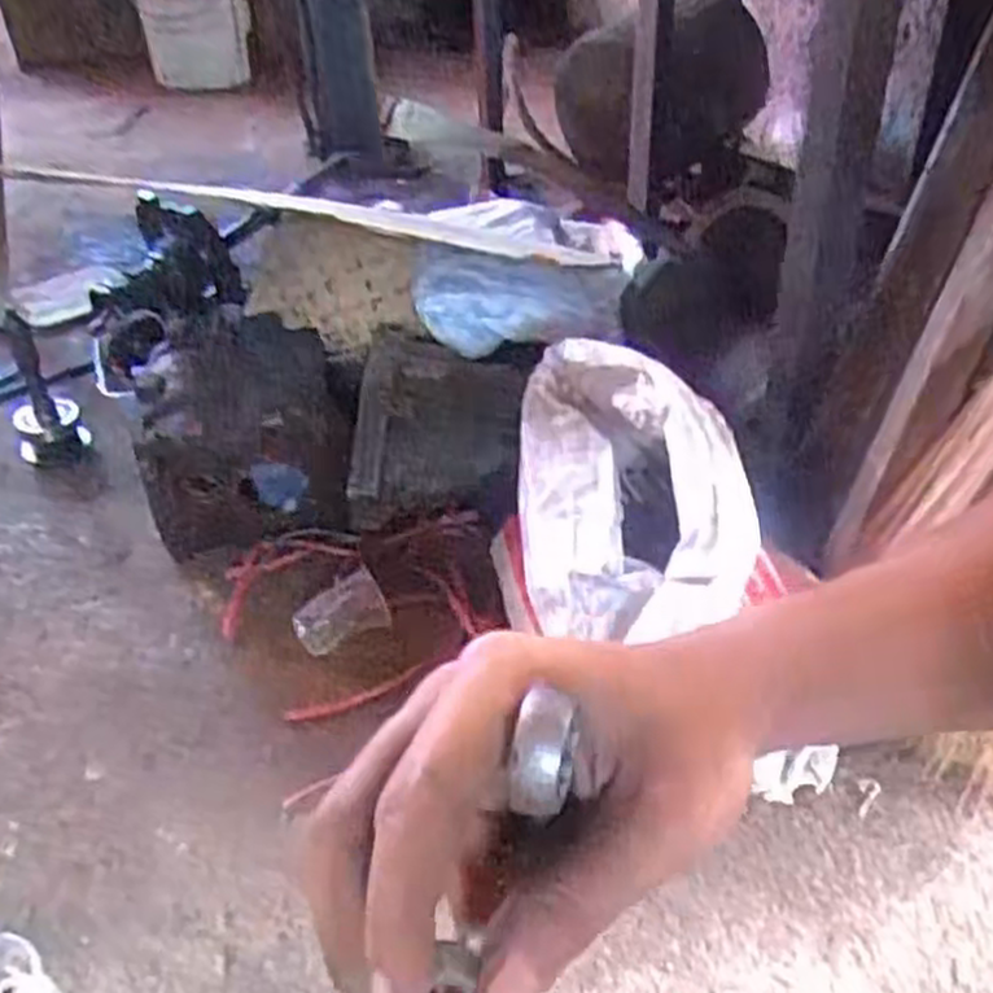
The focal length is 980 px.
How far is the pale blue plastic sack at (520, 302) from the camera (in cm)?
119.4
